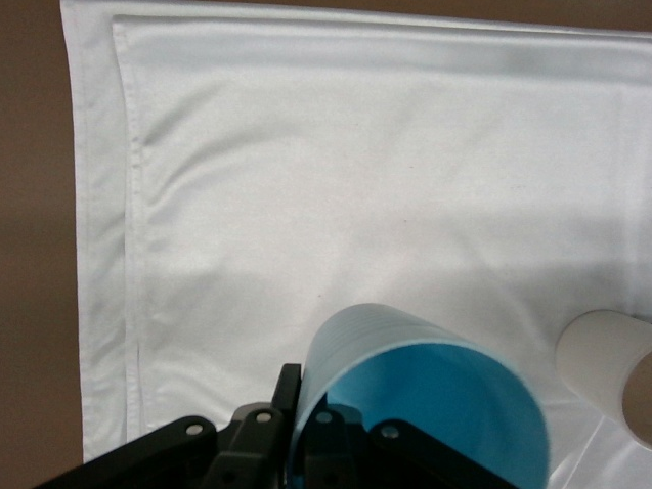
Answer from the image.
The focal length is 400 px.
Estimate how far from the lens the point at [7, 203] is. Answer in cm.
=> 33.9 centimeters
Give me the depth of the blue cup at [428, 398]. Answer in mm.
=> 191 millimeters
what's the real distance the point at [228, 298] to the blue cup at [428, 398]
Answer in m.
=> 0.216 meters
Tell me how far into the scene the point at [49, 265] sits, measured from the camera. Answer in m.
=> 0.346 meters
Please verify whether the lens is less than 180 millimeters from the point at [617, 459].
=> No
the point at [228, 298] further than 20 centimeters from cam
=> Yes
